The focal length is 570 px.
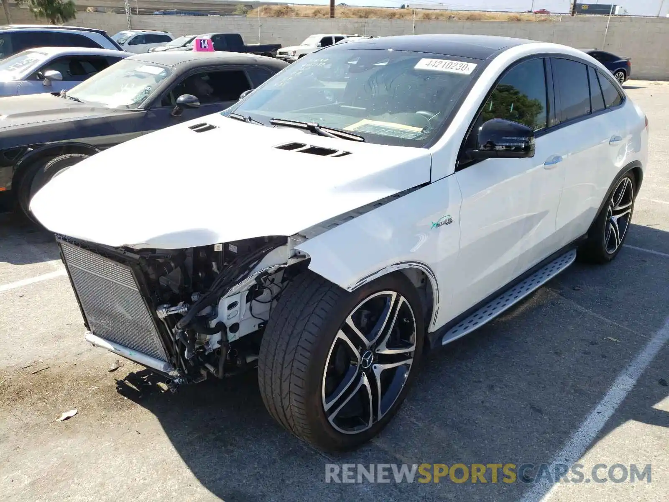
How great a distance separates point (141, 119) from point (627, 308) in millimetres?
4883

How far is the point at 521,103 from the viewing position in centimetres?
351

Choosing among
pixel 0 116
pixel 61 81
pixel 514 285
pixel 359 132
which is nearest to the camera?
pixel 359 132

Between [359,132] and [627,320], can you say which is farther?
[627,320]

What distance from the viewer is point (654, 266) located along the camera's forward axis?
5176mm

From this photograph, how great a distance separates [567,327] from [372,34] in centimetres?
2911

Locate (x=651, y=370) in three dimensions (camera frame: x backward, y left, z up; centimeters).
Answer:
(-357, -199, -75)

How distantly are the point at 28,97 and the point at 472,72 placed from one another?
558 cm

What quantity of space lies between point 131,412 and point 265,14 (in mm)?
62358

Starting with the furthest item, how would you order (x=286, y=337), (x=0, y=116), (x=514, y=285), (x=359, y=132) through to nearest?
(x=0, y=116)
(x=514, y=285)
(x=359, y=132)
(x=286, y=337)

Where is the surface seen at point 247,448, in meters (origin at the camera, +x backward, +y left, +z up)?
(-2.81, 0.43, -0.97)

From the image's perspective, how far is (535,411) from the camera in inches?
124

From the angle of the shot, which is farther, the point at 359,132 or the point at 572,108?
the point at 572,108

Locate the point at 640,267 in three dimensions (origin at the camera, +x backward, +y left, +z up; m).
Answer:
(-5.14, -2.76, -0.15)

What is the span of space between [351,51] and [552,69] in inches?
53.8

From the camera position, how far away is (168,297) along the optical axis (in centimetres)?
258

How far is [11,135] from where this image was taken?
17.1ft

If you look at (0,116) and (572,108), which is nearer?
(572,108)

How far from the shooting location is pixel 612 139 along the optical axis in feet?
14.3

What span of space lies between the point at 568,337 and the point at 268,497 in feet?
7.97

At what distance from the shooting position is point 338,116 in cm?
337

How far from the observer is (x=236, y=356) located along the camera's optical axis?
8.96ft

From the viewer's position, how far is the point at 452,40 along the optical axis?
3.71m
